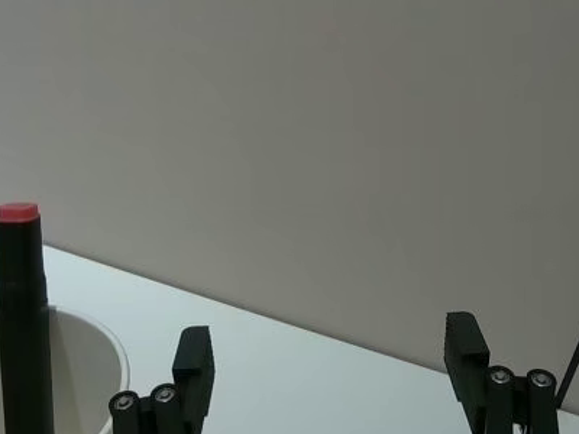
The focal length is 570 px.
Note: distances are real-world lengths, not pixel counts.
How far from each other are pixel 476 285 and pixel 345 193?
8.9 centimetres

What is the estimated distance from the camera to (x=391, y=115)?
0.284 meters

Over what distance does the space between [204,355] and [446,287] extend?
0.198m

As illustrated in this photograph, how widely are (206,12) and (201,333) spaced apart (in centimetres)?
19.2

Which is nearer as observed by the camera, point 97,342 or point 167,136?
point 97,342

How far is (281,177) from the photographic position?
332 millimetres

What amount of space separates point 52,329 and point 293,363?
17.6cm

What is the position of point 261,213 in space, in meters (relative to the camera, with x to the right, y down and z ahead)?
(-0.017, -0.003, 0.353)

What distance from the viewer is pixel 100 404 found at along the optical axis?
23.1 centimetres

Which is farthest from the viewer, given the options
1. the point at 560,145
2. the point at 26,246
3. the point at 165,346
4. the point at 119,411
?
the point at 165,346

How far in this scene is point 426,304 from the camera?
33.7 cm

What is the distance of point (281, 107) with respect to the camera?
30.8 cm

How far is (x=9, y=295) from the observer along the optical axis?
211mm

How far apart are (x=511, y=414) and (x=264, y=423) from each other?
8.43 inches

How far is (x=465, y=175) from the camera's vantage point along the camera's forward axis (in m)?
0.285

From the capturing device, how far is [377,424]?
1.082 feet

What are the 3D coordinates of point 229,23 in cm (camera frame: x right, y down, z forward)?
(-3.2, -10.2, 29.4)

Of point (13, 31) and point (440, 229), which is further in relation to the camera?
point (13, 31)

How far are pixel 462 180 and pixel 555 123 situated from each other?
2.09 inches

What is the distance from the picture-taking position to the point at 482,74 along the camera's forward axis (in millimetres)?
255

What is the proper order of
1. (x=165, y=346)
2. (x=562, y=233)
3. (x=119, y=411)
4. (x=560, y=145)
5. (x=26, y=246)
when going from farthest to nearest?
(x=165, y=346)
(x=562, y=233)
(x=560, y=145)
(x=26, y=246)
(x=119, y=411)

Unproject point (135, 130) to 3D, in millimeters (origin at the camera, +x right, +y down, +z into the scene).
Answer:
(-97, -54, 359)

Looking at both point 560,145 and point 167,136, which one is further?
point 167,136
